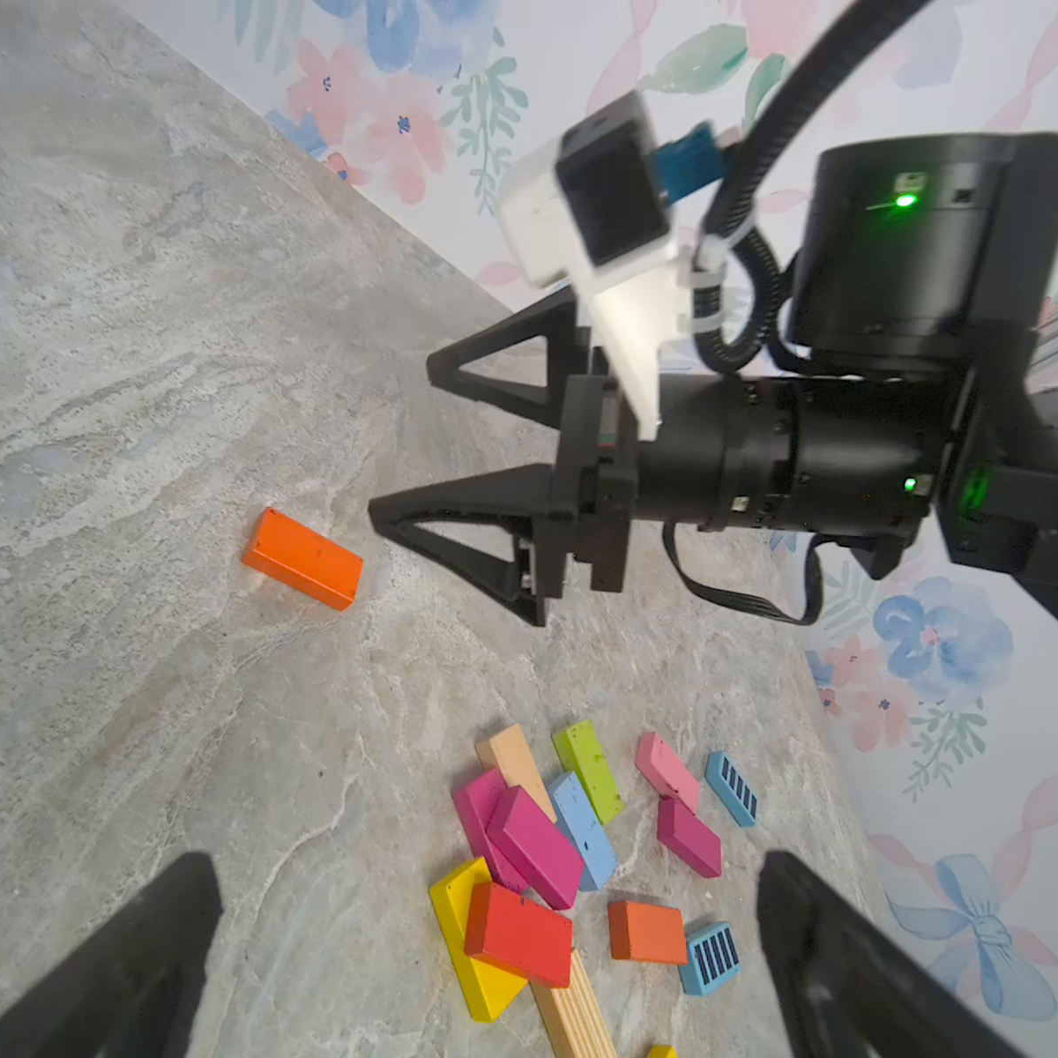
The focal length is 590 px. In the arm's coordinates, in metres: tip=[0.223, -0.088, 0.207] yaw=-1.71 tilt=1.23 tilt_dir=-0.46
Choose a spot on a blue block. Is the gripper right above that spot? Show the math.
Blue block: pixel (576, 817)
Going straight down, the gripper lands at: (129, 949)
Offset right in the image ≈ 0.235 m
Offset up in the image ≈ 0.073 m
Image right, in the arm's axes = (cos(yaw), sin(yaw)) = (cos(-1.71), sin(-1.71)) = (-0.139, -0.990)
Image up, in the arm's axes = (-sin(yaw), cos(yaw)) = (0.990, -0.139)
Move = offset right * image right + offset up * image up = 0.235 * (-0.139, -0.990) + 0.073 * (0.990, -0.139) = (0.040, -0.243) m
Target = tip + move = (0.223, -0.088) + (0.040, -0.243) = (0.263, -0.331) m
Distance to move = sqrt(0.040^2 + (-0.243)^2) = 0.246 m
Lined up (within 0.02 m)? 0.246 >= 0.02, so no
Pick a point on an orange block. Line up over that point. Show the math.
Orange block: pixel (287, 548)
Going straight down, the gripper lands at: (129, 949)
Offset right in the image ≈ 0.018 m
Offset up in the image ≈ 0.166 m
Image right, in the arm's axes = (cos(yaw), sin(yaw)) = (cos(-1.71), sin(-1.71)) = (-0.139, -0.990)
Image up, in the arm's axes = (-sin(yaw), cos(yaw)) = (0.990, -0.139)
Move = offset right * image right + offset up * image up = 0.018 * (-0.139, -0.990) + 0.166 * (0.990, -0.139) = (0.162, -0.041) m
Target = tip + move = (0.223, -0.088) + (0.162, -0.041) = (0.385, -0.129) m
Distance to move = sqrt(0.162^2 + (-0.041)^2) = 0.167 m
Lined up to begin with (within 0.02 m)? 0.167 >= 0.02, so no
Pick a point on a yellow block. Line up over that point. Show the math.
Yellow block: pixel (494, 986)
Going straight down, the gripper lands at: (129, 949)
Offset right in the image ≈ 0.165 m
Offset up in the image ≈ -0.009 m
Image right, in the arm's axes = (cos(yaw), sin(yaw)) = (cos(-1.71), sin(-1.71)) = (-0.139, -0.990)
Image up, in the arm's axes = (-sin(yaw), cos(yaw)) = (0.990, -0.139)
Move = offset right * image right + offset up * image up = 0.165 * (-0.139, -0.990) + (-0.009) * (0.990, -0.139) = (-0.032, -0.162) m
Target = tip + move = (0.223, -0.088) + (-0.032, -0.162) = (0.191, -0.250) m
Distance to move = sqrt((-0.032)^2 + (-0.162)^2) = 0.165 m
Lined up to begin with (within 0.02 m)? 0.165 >= 0.02, so no
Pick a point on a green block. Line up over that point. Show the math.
Green block: pixel (576, 743)
Going straight down, the gripper lands at: (129, 949)
Offset right in the image ≈ 0.240 m
Offset up in the image ≈ 0.117 m
Image right, in the arm's axes = (cos(yaw), sin(yaw)) = (cos(-1.71), sin(-1.71)) = (-0.139, -0.990)
Image up, in the arm's axes = (-sin(yaw), cos(yaw)) = (0.990, -0.139)
Move = offset right * image right + offset up * image up = 0.240 * (-0.139, -0.990) + 0.117 * (0.990, -0.139) = (0.082, -0.254) m
Target = tip + move = (0.223, -0.088) + (0.082, -0.254) = (0.305, -0.342) m
Distance to move = sqrt(0.082^2 + (-0.254)^2) = 0.267 m
Lined up to begin with (within 0.02 m)? 0.267 >= 0.02, so no
